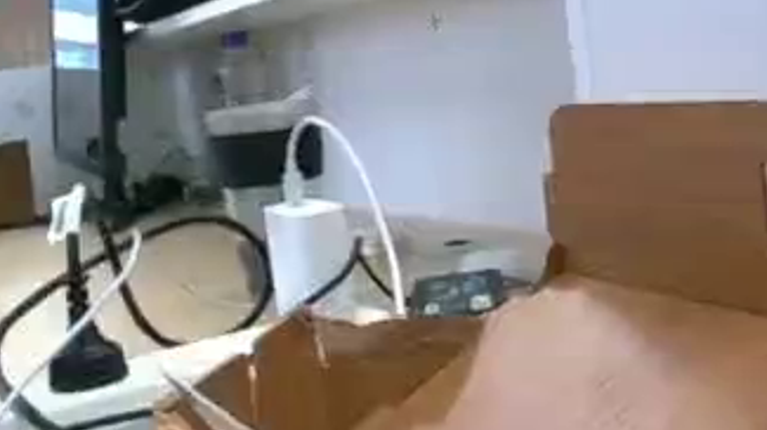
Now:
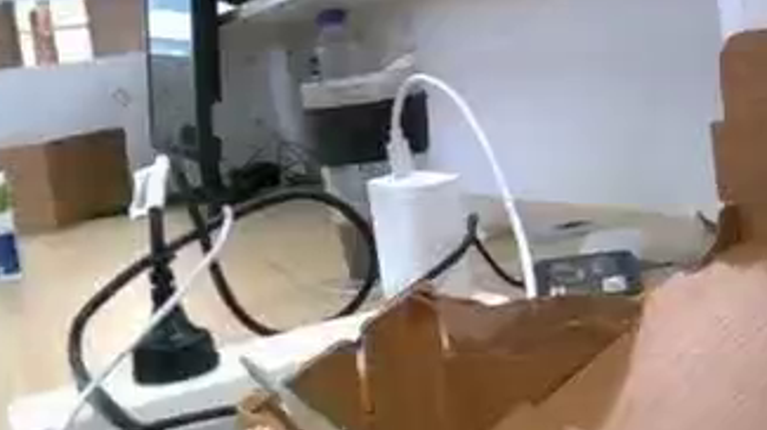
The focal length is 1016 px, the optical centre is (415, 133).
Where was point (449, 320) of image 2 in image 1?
[324, 336]
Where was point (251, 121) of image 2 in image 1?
[154, 135]
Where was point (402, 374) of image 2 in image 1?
[286, 380]
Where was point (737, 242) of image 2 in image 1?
[560, 272]
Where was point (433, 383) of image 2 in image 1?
[310, 388]
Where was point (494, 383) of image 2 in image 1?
[361, 388]
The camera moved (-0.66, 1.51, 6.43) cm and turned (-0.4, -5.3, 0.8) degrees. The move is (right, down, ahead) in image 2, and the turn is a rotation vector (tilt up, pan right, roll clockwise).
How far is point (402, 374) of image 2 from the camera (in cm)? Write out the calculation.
Match in image 1: (286, 380)
Lens distortion: small
Corrected for the turn = (286, 380) rotated by (0.4, 5.3, -0.8) degrees = (384, 372)
Disparity in x = 384 - 402 = -18 px
Pixels from centre = 384 - 415 = -31 px
Depth = (focal length * move right - pixels from centre * move ahead) / disparity = (1016 * (-0.66) - (-31) * 6.43) / (-18) = (-670.56 - (-199.33)) / (-18) = -471.23 / (-18) = 26.2 cm
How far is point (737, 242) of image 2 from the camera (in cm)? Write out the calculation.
Match in image 1: (560, 272)
Lens distortion: small
Corrected for the turn = (560, 272) rotated by (0.4, 5.3, -0.8) degrees = (659, 264)
Disparity in x = 659 - 737 = -78 px
Pixels from centre = 659 - 415 = 244 px
Depth = (focal length * move right - pixels from centre * move ahead) / disparity = (1016 * (-0.66) - 244 * 6.43) / (-78) = (-670.56 - 1568.92) / (-78) = -2239.48 / (-78) = 28.7 cm
